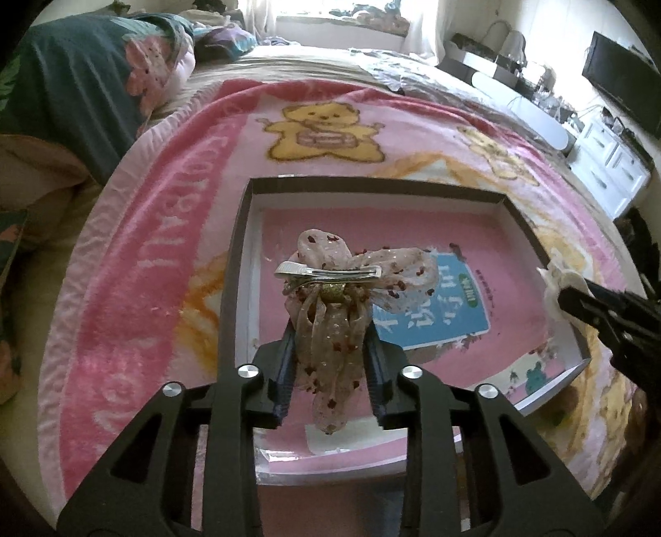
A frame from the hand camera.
Tell me the distance from the viewpoint to the blue printed label at (437, 305). Give it in cm. 19.2 cm
whats closer to the camera the spot at (319, 306) or the pink teddy-bear blanket at (165, 231) the spot at (319, 306)
Which object lies further away from the lens, the spot at (250, 210) or the sheer pink bow hair clip at (351, 276)? the spot at (250, 210)
Need depth of the shallow pink box at (372, 184) from the camera. Give it in cm. 23.6 cm
Please determine how far apart the pink teddy-bear blanket at (165, 231) and the blue printed label at (437, 305) are. Give it in cm. 25.9 cm
How far into the scene is the spot at (358, 169), counting from the camera (cm)? 29.7 cm
I'd like the distance from the camera to the spot at (434, 409). Give it in cm. 5.7 cm
